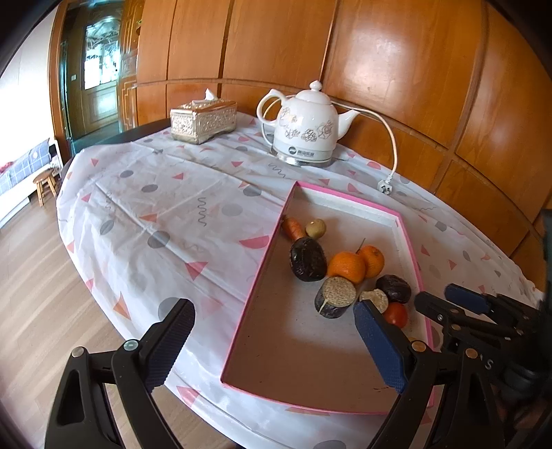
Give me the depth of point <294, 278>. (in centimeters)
About 22.5 centimetres
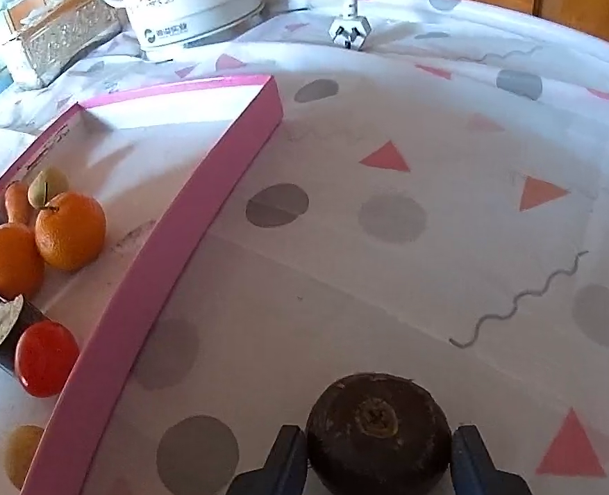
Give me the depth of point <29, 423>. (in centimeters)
About 14.6 centimetres
